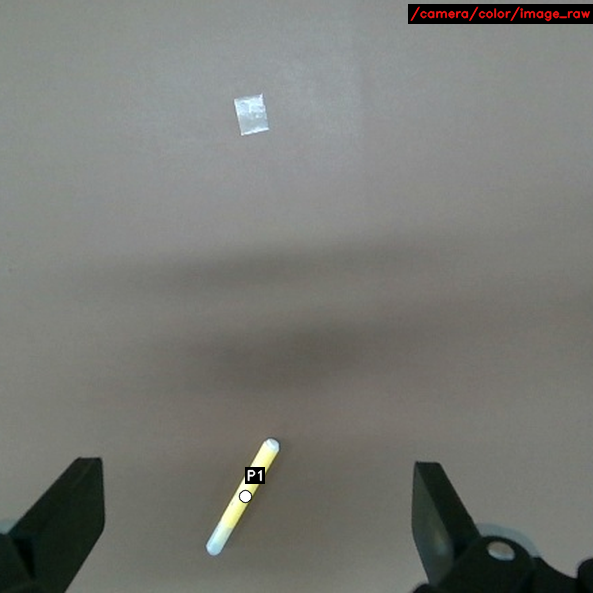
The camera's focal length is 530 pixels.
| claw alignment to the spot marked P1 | Left by 4 cm, down by 18 cm |
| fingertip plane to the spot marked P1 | 33 cm |
